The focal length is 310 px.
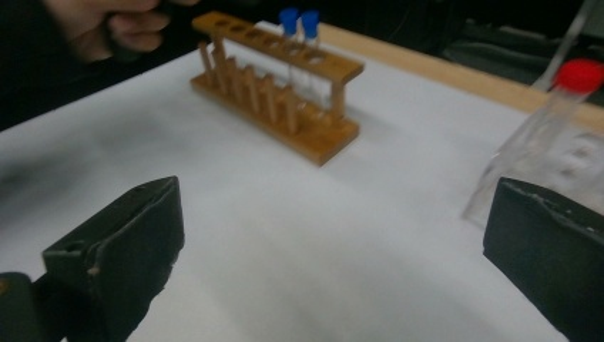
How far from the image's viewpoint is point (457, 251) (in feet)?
0.791

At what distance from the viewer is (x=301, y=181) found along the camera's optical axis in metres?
0.303

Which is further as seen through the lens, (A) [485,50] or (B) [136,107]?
(A) [485,50]

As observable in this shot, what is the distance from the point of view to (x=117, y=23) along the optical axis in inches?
9.47

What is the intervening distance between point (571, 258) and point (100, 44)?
31.7 centimetres

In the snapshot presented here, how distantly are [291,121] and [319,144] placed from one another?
3.7 cm

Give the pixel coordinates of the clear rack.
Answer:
(563, 143)

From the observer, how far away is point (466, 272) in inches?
9.00

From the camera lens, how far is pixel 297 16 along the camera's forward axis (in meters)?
0.284

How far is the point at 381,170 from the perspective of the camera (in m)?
0.307

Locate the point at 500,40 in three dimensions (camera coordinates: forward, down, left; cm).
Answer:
(175.7, -74.2, -113.9)

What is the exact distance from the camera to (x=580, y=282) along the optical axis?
2.44 inches

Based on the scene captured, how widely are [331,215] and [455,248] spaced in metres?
0.102

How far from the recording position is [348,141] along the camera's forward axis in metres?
0.333

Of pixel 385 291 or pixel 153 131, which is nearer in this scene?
pixel 385 291

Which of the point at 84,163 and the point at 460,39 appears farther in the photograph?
the point at 460,39

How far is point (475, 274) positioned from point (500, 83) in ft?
1.065

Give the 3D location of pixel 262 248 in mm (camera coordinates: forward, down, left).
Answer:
(254, 64, 32)
